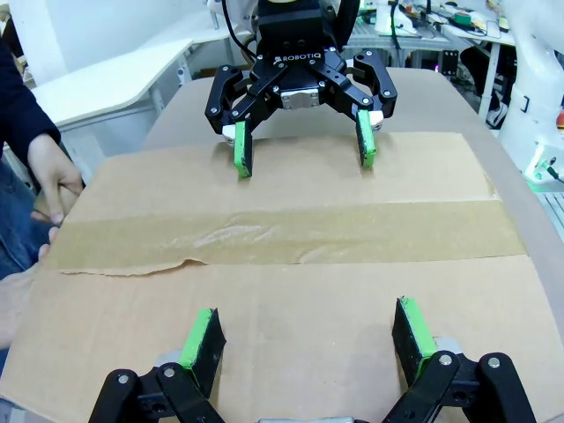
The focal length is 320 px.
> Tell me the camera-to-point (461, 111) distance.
~49.1 centimetres
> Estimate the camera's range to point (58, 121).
~69.1 centimetres
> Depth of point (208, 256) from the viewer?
~19.3 centimetres
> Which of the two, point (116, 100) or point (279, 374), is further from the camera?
point (116, 100)
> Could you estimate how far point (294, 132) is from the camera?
~46.9 centimetres
